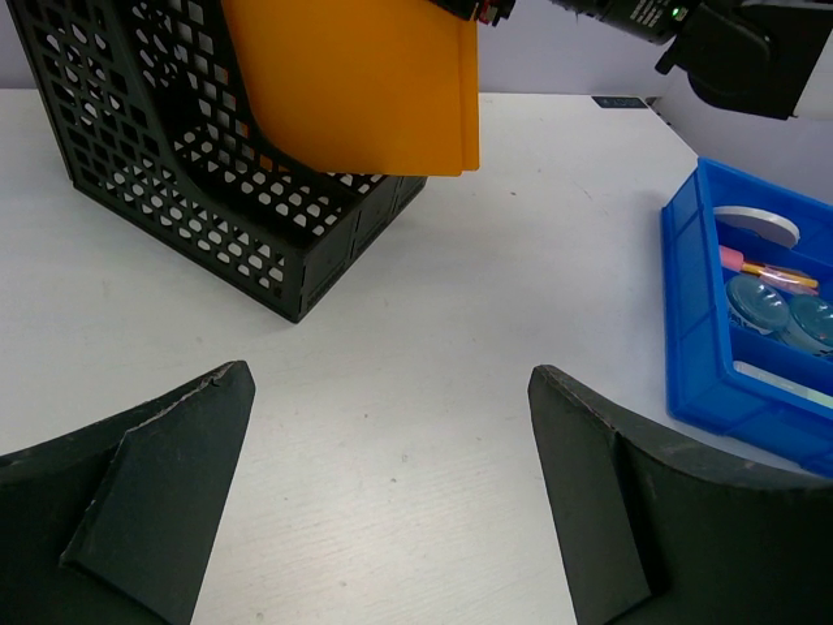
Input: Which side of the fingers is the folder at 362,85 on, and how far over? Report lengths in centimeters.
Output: 3.2 centimeters left
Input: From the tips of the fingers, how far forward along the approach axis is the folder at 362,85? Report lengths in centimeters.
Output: about 31.2 centimeters
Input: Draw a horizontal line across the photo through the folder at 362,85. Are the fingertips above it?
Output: no
